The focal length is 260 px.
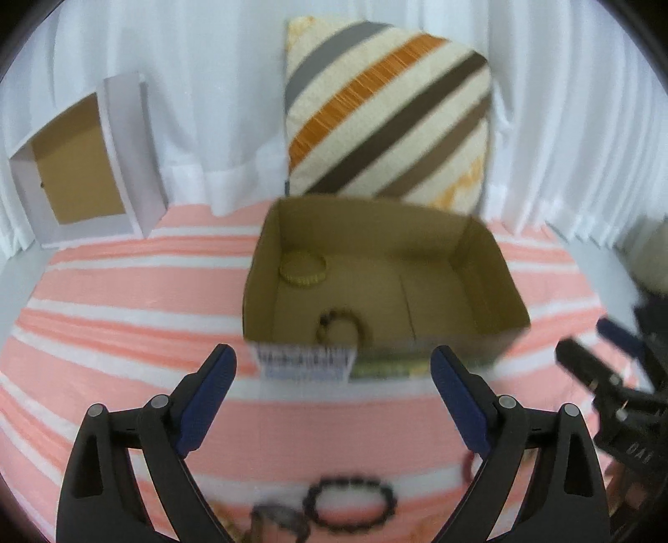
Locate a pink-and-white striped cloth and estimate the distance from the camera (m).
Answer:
(125, 317), 0.269 m

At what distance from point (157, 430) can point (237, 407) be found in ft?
0.626

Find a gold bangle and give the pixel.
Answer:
(303, 268)

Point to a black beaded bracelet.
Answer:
(351, 501)

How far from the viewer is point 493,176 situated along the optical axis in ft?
1.393

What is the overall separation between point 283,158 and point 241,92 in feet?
0.488

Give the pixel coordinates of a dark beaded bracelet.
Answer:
(338,326)

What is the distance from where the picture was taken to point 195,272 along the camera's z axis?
0.338 m

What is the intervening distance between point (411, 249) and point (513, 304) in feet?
0.567

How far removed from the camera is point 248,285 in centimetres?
21.7

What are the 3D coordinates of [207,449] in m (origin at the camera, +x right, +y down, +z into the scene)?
(-0.116, 0.162, 0.180)

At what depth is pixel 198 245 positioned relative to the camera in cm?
38.0

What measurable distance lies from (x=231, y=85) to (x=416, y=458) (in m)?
0.526

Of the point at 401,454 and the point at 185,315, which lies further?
the point at 185,315

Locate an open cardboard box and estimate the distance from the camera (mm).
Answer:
[492, 267], 283 mm

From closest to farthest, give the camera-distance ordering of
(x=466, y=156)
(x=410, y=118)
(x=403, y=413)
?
1. (x=403, y=413)
2. (x=410, y=118)
3. (x=466, y=156)

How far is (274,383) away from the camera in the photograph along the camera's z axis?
23.9 cm

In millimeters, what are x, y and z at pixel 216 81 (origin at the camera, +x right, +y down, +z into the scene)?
(-178, -300, 282)

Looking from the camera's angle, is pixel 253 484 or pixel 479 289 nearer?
pixel 253 484

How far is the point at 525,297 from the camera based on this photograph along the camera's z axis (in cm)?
34.6

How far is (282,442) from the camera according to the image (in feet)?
0.648

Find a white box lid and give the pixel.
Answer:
(84, 163)

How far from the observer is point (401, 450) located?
19.6 cm
